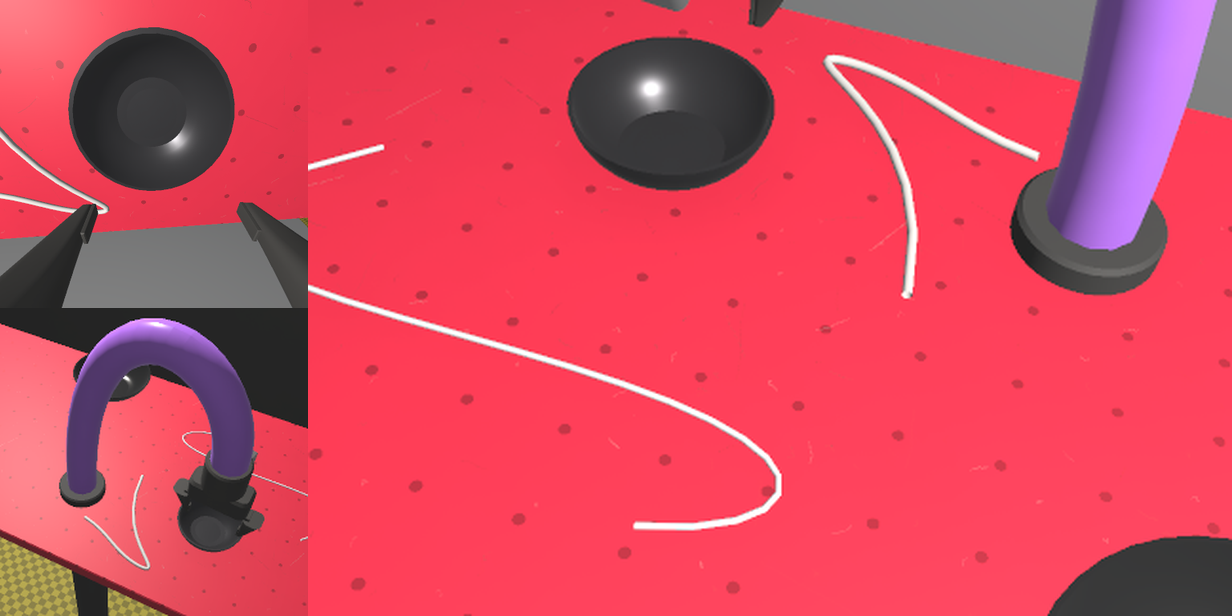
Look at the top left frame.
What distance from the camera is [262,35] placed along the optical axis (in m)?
0.133

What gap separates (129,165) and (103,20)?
0.121 meters

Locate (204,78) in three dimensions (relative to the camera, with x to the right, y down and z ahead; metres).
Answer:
(0.038, -0.058, 0.126)

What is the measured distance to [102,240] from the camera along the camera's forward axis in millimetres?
609

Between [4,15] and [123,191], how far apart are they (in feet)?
0.613

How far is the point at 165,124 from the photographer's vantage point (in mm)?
163

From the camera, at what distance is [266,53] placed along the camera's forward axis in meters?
0.139

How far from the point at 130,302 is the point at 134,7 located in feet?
1.968

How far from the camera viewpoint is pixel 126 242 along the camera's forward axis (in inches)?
23.36

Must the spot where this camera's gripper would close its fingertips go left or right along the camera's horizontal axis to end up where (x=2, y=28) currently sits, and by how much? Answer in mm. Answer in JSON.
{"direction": "left", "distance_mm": 126}

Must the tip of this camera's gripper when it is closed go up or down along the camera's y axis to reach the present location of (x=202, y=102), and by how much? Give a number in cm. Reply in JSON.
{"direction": "up", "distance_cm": 7.8}

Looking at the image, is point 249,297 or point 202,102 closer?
point 202,102

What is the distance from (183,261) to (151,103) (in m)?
0.544

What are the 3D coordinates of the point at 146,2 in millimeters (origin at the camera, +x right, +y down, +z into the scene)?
(-6, -113, 122)

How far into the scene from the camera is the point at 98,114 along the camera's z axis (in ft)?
0.473

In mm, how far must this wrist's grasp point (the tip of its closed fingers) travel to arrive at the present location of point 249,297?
534

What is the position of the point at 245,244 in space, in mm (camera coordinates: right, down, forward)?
(308, 303, 556)

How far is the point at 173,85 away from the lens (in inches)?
5.72

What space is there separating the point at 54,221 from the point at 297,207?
337mm

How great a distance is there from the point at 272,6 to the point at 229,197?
192 millimetres

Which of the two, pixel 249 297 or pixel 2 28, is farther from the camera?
pixel 249 297

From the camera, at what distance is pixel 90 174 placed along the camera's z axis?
193 mm

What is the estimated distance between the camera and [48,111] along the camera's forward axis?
0.518ft
